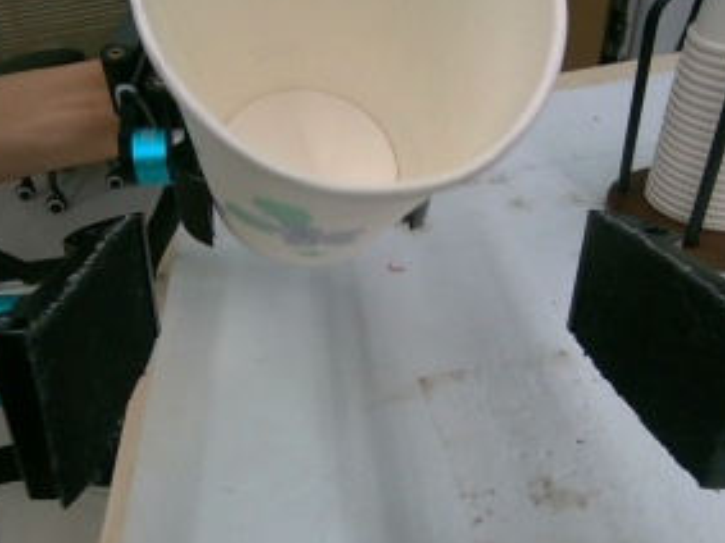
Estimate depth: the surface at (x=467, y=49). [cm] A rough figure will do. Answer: 11 centimeters
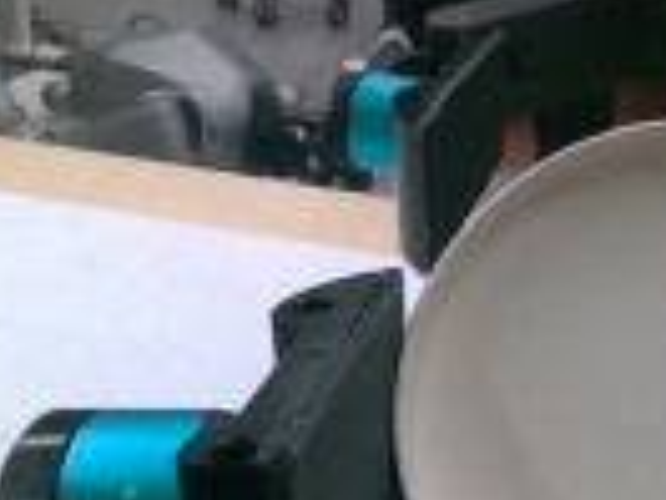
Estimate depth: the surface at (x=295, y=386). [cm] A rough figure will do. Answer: 8 centimeters
